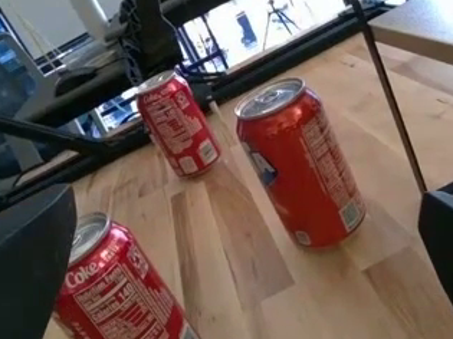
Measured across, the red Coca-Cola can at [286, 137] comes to 60 mm.
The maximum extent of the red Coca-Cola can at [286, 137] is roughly 130 mm.
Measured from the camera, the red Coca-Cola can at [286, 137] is 320 mm away.
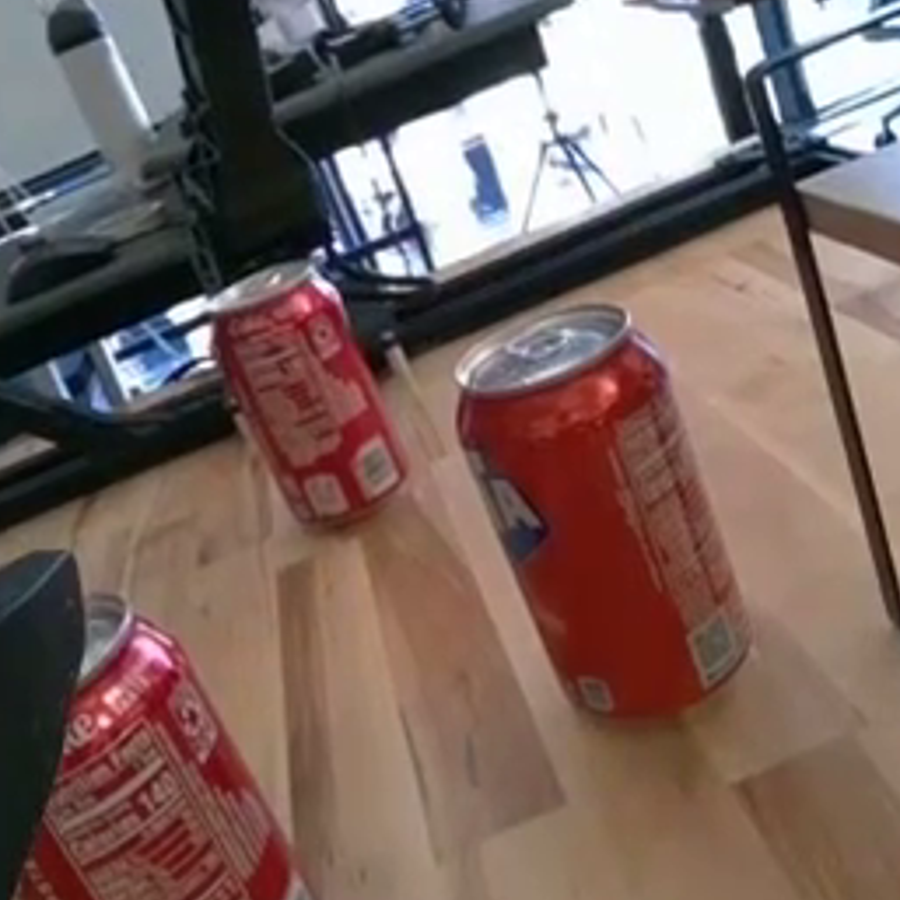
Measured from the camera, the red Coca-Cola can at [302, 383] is 544 mm away.
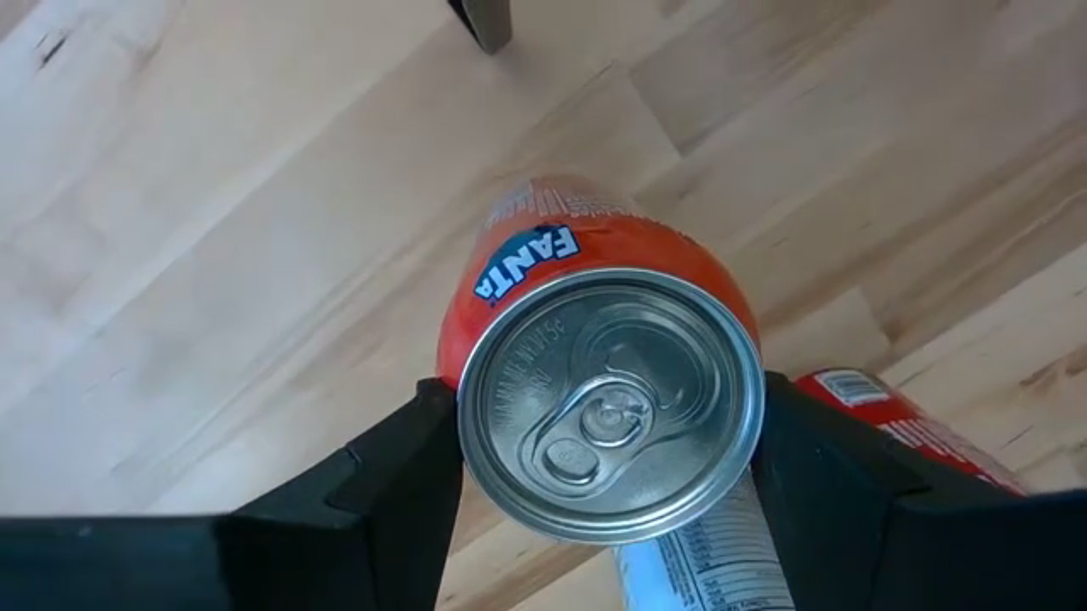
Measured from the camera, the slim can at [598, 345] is 92 mm away.
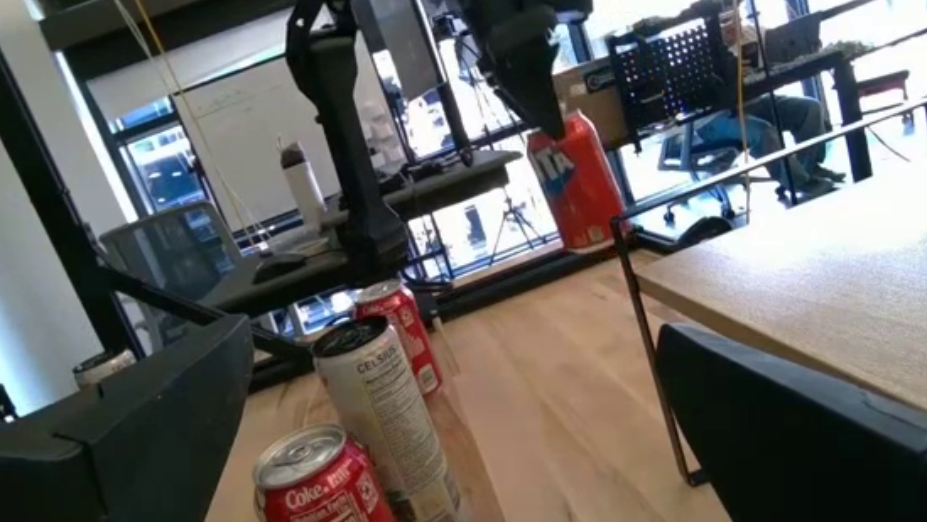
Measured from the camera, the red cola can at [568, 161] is 488 mm away.
